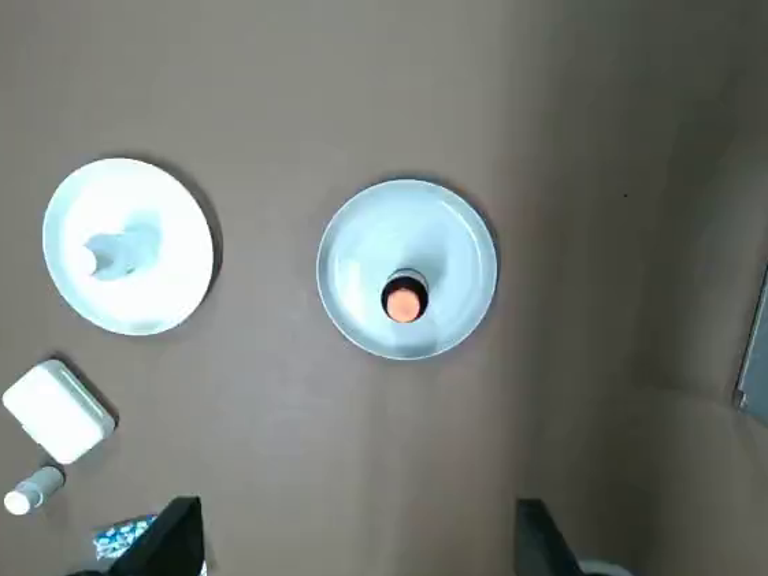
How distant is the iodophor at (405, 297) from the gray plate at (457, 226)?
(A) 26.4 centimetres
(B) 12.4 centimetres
B
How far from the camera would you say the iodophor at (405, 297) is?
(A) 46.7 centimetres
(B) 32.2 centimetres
A
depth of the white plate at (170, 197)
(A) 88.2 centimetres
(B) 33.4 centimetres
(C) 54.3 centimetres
C
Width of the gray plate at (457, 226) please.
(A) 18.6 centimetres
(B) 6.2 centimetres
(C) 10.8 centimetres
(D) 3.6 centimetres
A
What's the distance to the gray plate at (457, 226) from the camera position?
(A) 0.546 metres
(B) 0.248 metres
A
